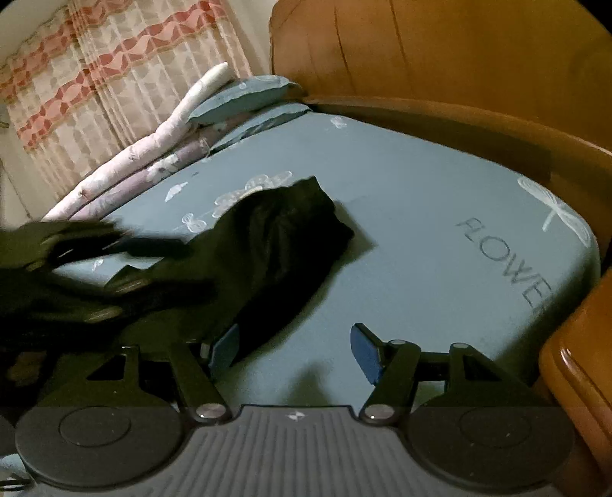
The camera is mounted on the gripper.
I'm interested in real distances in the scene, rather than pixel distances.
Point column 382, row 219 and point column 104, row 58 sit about 272 cm from each other.
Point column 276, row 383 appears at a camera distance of 18 cm.
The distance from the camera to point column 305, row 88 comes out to 94 cm.
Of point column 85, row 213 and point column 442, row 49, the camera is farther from point column 85, row 213.
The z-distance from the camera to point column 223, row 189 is 56 cm.
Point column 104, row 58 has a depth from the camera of 152 cm.
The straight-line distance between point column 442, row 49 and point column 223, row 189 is 47 cm.
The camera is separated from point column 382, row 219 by 27 cm.
